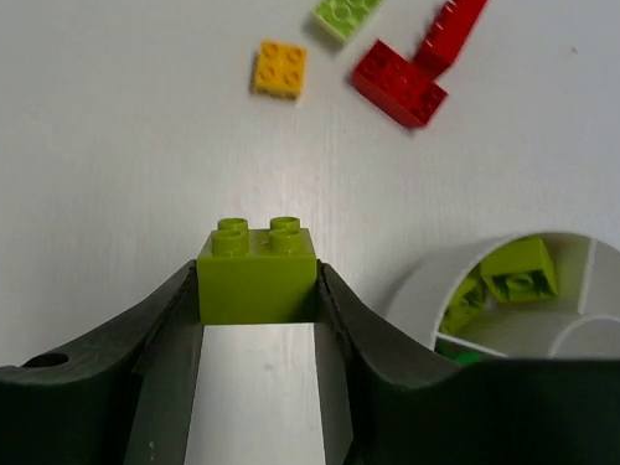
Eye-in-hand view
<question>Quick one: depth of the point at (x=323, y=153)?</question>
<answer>Approximately 33.5 cm</answer>
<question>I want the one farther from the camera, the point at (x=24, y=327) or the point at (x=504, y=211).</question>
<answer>The point at (x=504, y=211)</answer>
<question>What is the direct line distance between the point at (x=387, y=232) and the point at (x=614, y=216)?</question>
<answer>Approximately 18.3 cm</answer>
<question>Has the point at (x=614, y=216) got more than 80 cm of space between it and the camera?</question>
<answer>Nope</answer>
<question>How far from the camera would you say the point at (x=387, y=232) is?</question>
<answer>Approximately 33.8 cm</answer>
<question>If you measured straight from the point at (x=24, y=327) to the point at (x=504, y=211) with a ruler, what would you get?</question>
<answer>Approximately 32.9 cm</answer>
